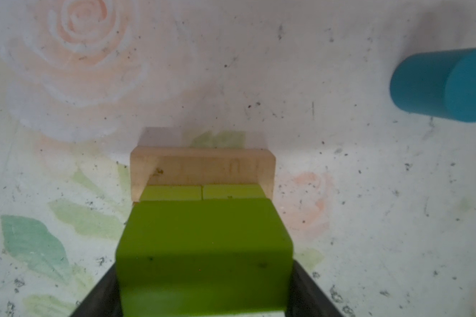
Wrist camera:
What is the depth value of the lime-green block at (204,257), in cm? 8.1 cm
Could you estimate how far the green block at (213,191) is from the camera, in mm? 116 mm
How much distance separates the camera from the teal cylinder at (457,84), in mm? 101 mm
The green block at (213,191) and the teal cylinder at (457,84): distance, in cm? 11.3 cm
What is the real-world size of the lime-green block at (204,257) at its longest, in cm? 5.9 cm
